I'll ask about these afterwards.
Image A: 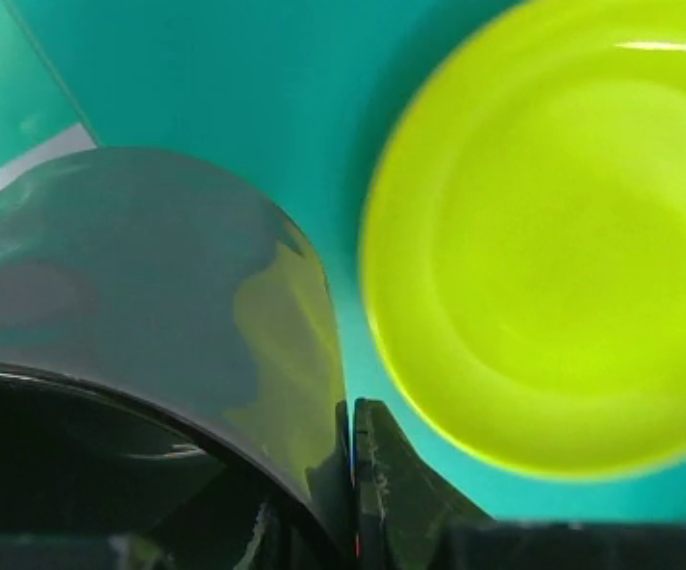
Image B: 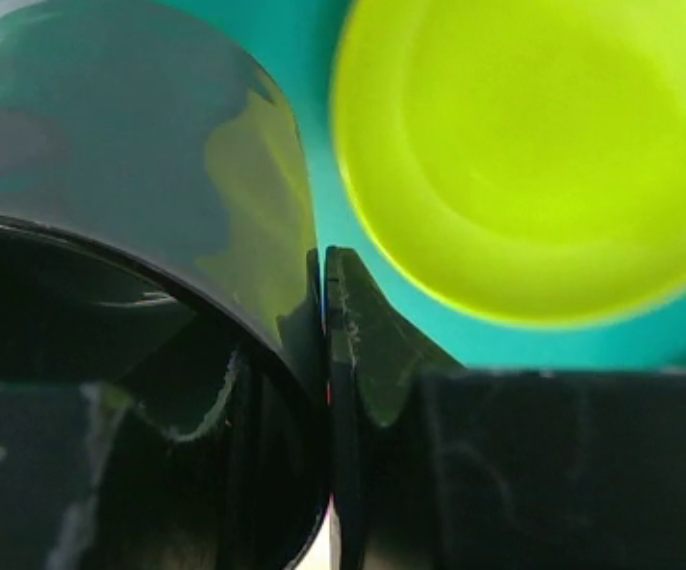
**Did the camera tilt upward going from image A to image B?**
no

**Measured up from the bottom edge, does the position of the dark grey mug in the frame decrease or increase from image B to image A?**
decrease

